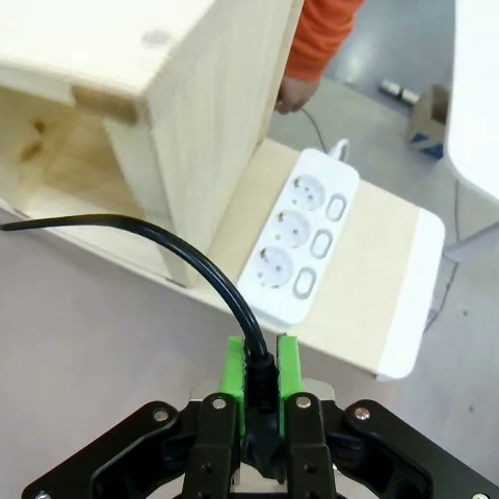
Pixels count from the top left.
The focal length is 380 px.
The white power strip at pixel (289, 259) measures 6.9 centimeters across.
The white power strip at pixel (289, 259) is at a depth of 34.4 centimeters.
